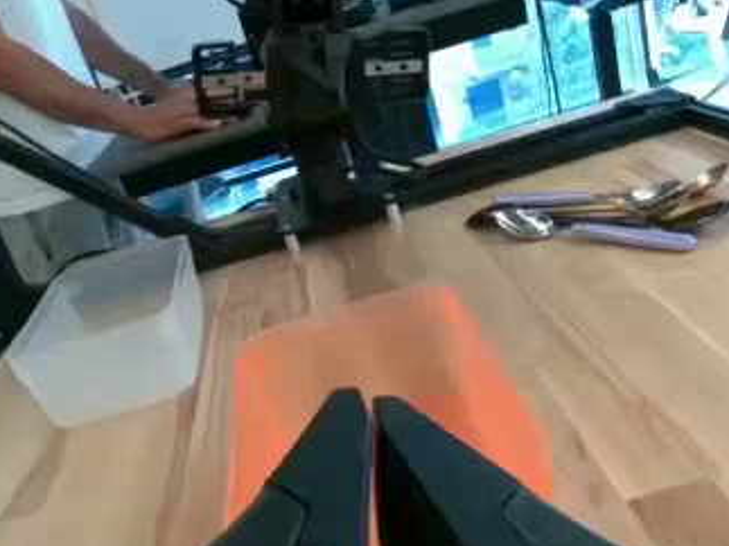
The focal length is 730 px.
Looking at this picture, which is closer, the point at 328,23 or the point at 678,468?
the point at 678,468

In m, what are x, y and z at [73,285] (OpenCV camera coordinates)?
(-0.270, 0.011, 0.657)

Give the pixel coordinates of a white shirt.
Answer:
(7, 3)

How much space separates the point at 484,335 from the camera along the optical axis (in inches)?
19.30

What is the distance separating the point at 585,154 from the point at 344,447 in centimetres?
73.3

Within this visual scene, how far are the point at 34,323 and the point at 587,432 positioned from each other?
0.421 m

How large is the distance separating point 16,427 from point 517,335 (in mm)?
380

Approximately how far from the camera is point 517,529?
0.066m

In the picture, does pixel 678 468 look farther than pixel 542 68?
No

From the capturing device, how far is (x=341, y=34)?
555 millimetres

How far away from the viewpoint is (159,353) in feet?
1.667

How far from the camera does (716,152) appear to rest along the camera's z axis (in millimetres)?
677

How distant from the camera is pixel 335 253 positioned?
2.296 feet

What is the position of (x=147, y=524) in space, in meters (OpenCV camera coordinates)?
(-0.122, 0.141, 0.396)

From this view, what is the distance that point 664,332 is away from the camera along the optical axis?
440 mm

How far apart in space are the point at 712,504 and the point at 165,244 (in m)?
0.488

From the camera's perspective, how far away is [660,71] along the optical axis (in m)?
3.508

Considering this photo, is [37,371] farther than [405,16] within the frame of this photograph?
No
